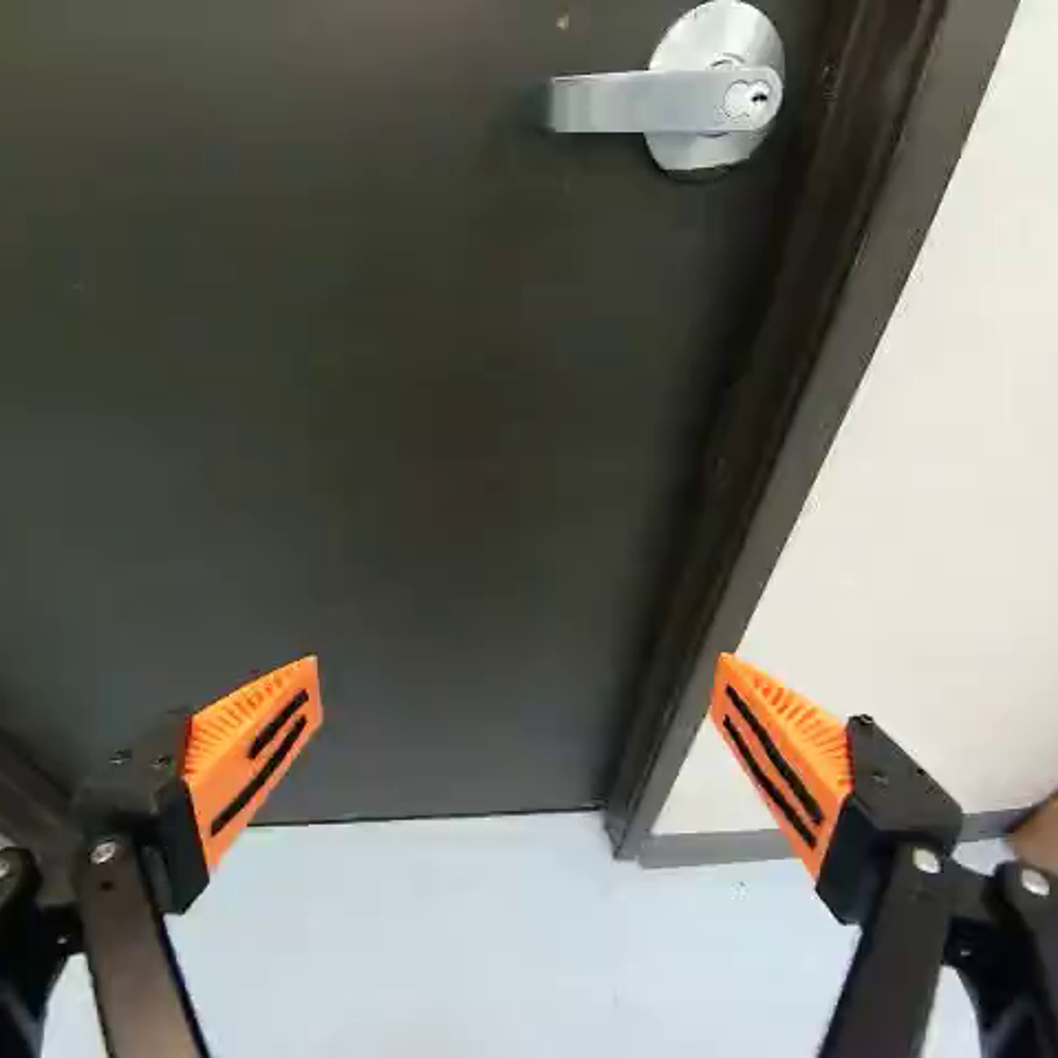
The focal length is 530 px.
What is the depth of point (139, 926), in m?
0.091
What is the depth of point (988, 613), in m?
0.532
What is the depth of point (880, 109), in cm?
27.8
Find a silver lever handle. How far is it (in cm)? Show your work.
Position in the image: (732, 98)
Endpoints: (549, 99), (781, 99)
Size in pixels = 781 − 549 = 232 px
Physical size ≈ 12.3 cm
Depth = focal length × physical size ÷ size in pixels = 530 × 12.3 ÷ 232 = 28.1 cm
